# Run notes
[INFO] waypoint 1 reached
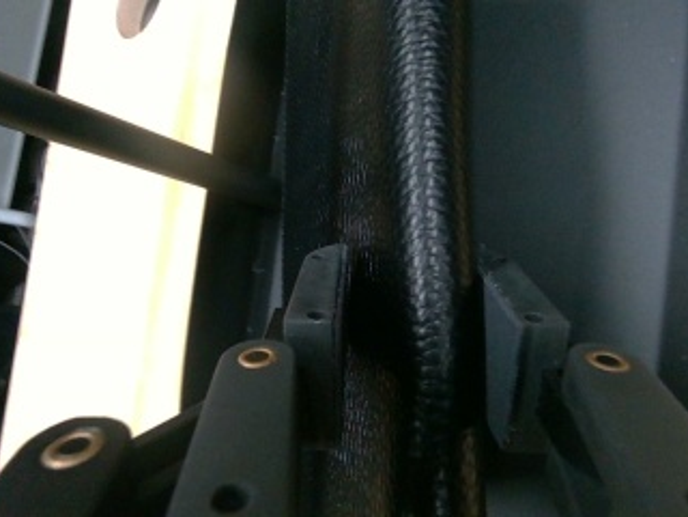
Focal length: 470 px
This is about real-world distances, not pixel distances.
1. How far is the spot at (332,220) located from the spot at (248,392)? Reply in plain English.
Roughly 2.5 inches in a straight line.
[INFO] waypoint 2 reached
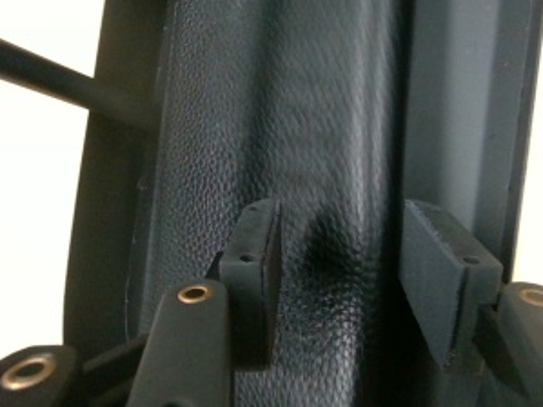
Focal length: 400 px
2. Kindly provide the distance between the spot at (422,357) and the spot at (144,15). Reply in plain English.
Approximately 6.6 inches.
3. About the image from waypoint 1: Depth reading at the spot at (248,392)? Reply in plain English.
Maybe 2.5 inches.
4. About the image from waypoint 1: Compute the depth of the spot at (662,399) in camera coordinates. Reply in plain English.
It's roughly 2.4 inches from the lens.
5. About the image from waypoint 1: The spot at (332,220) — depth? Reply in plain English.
That's 4.8 inches.
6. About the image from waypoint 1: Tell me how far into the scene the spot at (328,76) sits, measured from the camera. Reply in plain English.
The depth is 5.4 inches.
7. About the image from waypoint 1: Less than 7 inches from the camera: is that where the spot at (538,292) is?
yes
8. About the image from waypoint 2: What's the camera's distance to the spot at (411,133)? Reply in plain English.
4.7 inches, roughly.
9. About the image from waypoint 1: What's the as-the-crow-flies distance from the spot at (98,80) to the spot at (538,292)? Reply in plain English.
The distance is about 12.0 inches.
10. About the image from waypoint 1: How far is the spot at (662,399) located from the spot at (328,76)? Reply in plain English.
Around 4.6 inches.
